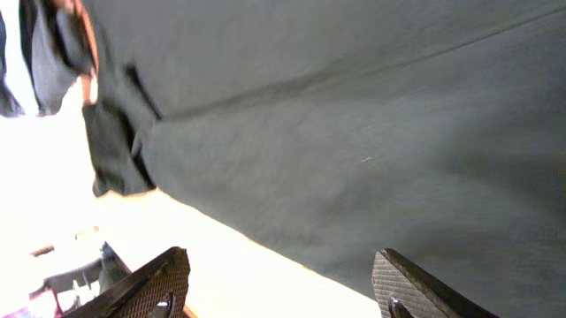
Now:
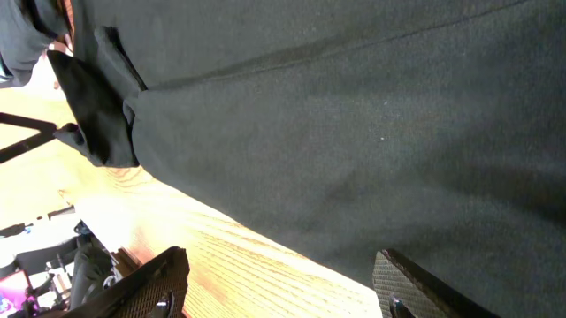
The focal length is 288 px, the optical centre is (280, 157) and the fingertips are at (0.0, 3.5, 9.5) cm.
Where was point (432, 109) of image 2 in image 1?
[408, 131]
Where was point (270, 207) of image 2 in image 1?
[274, 223]
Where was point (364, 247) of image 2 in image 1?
[360, 258]
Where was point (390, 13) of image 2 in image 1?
[366, 50]
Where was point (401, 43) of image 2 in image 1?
[377, 76]
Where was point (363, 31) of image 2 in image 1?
[344, 65]
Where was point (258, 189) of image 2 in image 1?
[263, 207]
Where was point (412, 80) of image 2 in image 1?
[389, 107]
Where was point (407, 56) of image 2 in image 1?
[381, 88]
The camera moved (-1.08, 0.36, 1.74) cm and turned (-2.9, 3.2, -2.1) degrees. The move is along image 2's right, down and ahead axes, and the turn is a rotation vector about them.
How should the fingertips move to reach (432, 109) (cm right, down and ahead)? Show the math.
Same point in image 1: (408, 131)
Lens distortion: small
With the camera's turn undone = (408, 131) rotated by (2.9, -3.2, 2.1) degrees = (391, 121)
Parallax in x = 391 - 432 = -41 px
Pixels from centre = 391 - 280 = 111 px
Depth = (focal length * move right - pixels from centre * move ahead) / parallax = (288 * (-1.08) - 111 * 1.74) / (-41) = (-311.04 - 193.14) / (-41) = -504.18 / (-41) = 12.3 cm
Right of the camera = (x - centre x) * depth / focal length = (432 - 280) * 12.3 / 288 = 6.5 cm
Down from the camera = (y - centre y) * depth / focal length = (109 - 157) * 12.3 / 288 = -2.1 cm
Offset = (right, down, depth) - fingertips = (6.5, -2.1, 12.3) - (0.0, 3.5, 9.5) = (6.5, -5.6, 2.8) cm
Is that point where the fingertips would close? no
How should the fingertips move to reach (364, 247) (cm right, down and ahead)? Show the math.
Same point in image 1: (360, 258)
Lens distortion: small
With the camera's turn undone = (360, 258) rotated by (2.9, -3.2, 2.1) degrees = (338, 243)
Parallax in x = 338 - 364 = -26 px
Pixels from centre = 338 - 280 = 58 px
Depth = (focal length * move right - pixels from centre * move ahead) / parallax = (288 * (-1.08) - 58 * 1.74) / (-26) = (-311.04 - 100.92) / (-26) = -411.96 / (-26) = 15.8 cm
Right of the camera = (x - centre x) * depth / focal length = (364 - 280) * 15.8 / 288 = 4.6 cm
Down from the camera = (y - centre y) * depth / focal length = (247 - 157) * 15.8 / 288 = 4.9 cm
Offset = (right, down, depth) - fingertips = (4.6, 4.9, 15.8) - (0.0, 3.5, 9.5) = (4.6, 1.4, 6.3) cm
Is that point where the fingertips would close? no
